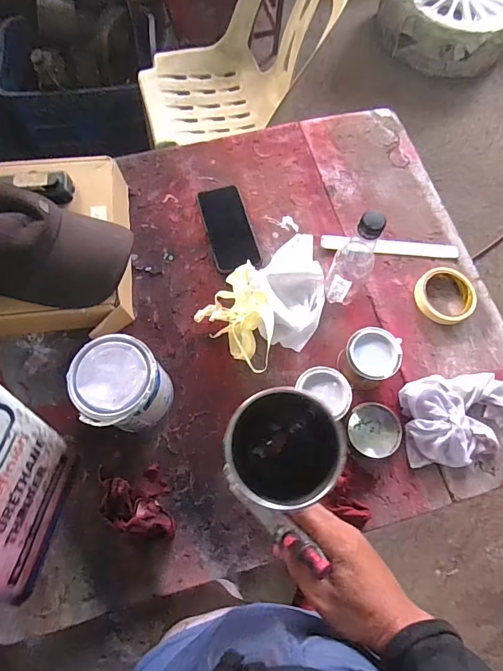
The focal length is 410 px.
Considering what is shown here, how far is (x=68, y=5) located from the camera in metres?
1.248

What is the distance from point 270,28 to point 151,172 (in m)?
1.460

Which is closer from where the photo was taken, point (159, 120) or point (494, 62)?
point (159, 120)

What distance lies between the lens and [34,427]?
15.94 inches

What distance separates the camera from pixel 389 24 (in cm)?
175.4

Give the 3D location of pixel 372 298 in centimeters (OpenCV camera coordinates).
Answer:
(19.7, -6.0, 66.5)

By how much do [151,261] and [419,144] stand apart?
150.0 centimetres

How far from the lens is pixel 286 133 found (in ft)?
2.548

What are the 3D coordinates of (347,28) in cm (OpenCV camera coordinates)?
(41.8, -133.6, 178.1)

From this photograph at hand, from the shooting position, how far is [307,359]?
0.633m

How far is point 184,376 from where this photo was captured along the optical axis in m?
0.611

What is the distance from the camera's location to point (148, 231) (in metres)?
0.698

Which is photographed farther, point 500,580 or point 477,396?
point 500,580

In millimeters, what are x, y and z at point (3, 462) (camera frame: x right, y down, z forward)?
(-221, 113, 364)

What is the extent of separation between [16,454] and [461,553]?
121.1 cm

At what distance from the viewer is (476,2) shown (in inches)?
69.39

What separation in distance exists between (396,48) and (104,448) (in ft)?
6.670

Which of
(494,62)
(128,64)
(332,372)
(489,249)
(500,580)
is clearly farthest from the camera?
(494,62)

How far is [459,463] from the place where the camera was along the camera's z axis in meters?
0.572

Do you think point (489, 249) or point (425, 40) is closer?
point (489, 249)

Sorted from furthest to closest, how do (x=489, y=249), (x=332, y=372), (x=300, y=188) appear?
(x=489, y=249), (x=300, y=188), (x=332, y=372)

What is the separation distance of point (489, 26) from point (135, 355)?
6.859ft

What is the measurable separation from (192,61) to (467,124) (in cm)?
121.3
